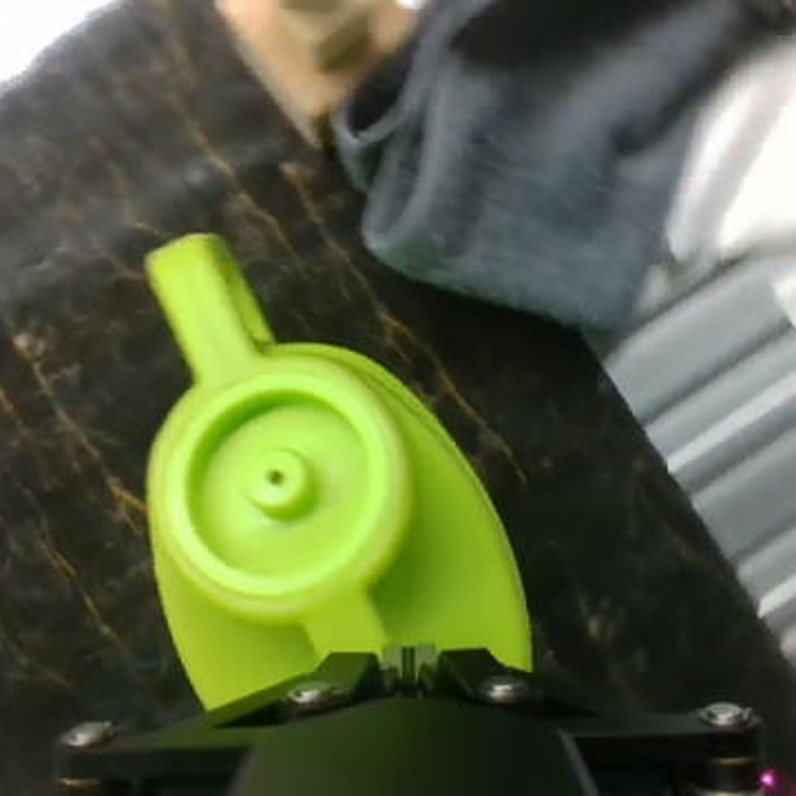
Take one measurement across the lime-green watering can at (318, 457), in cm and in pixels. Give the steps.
Actual size ≈ 9.9 cm
Opposite edges: (149, 478), (452, 441)
Size in the image = √((452 - 149)² + (478 - 441)²) = 305 px
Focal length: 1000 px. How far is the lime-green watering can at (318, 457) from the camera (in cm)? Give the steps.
Depth = focal length · actual size / size in the image = 1000 · 9.9 / 305 = 32.5 cm
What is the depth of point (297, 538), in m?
0.302
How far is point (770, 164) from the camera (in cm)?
47.5
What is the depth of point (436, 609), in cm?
32.4
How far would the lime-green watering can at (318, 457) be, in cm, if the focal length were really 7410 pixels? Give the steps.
Depth = focal length · actual size / size in the image = 7410 · 9.9 / 305 = 240.5 cm
